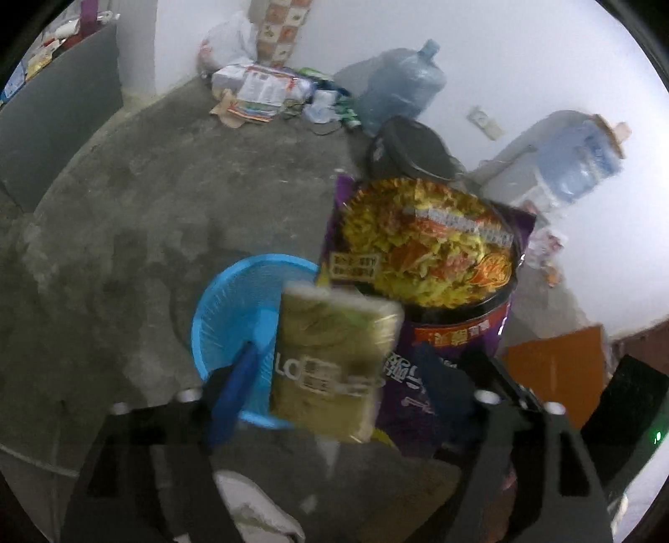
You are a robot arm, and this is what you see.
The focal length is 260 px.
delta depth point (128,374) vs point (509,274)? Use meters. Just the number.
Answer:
0.219
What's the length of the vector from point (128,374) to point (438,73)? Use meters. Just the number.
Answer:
1.273
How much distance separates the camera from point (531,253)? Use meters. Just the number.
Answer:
1.091
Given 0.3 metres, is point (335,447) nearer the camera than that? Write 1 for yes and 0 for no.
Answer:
0
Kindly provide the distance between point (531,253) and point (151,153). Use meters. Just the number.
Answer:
1.706
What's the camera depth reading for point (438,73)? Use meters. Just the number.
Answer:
0.648
